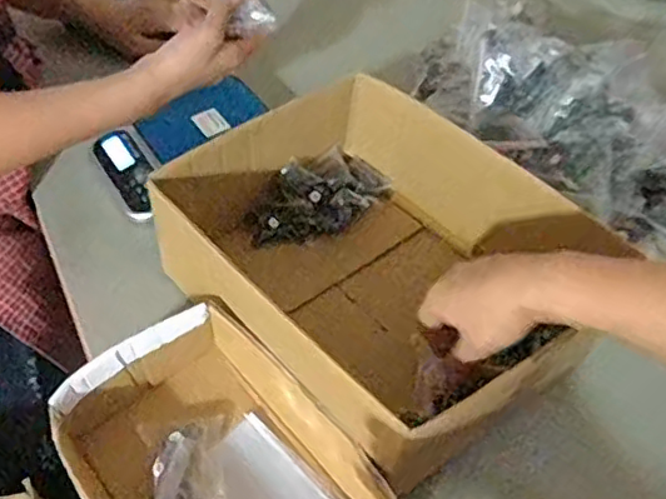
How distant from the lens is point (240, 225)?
71.0 cm

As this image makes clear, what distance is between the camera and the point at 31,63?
2.680 ft

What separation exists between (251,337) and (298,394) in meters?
0.063

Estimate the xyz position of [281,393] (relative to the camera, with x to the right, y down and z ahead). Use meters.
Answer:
(-0.043, 0.118, 0.579)

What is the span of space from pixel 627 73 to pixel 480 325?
446 millimetres

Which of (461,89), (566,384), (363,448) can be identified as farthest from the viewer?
(461,89)

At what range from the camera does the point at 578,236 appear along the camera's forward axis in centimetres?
63.1

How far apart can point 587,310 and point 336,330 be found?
0.257 metres

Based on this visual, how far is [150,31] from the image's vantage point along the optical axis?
92.6cm

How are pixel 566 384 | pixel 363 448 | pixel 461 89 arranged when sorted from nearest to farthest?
pixel 363 448 → pixel 566 384 → pixel 461 89

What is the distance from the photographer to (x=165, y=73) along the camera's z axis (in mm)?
647

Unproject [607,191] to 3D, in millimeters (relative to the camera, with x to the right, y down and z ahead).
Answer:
(254, -52, 736)

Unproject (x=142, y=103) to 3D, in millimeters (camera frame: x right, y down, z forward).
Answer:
(-176, -135, 649)

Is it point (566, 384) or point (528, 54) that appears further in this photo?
point (528, 54)

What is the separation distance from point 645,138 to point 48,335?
686mm

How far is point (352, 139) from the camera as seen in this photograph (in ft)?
2.513

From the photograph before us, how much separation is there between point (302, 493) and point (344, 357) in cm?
14.9

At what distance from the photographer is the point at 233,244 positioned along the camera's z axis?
2.295 ft

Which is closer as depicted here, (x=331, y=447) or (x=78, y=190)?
(x=331, y=447)

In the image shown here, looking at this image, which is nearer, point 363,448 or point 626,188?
point 363,448

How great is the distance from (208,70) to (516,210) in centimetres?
30.7

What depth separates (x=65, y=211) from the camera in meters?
0.825

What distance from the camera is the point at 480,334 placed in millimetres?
525
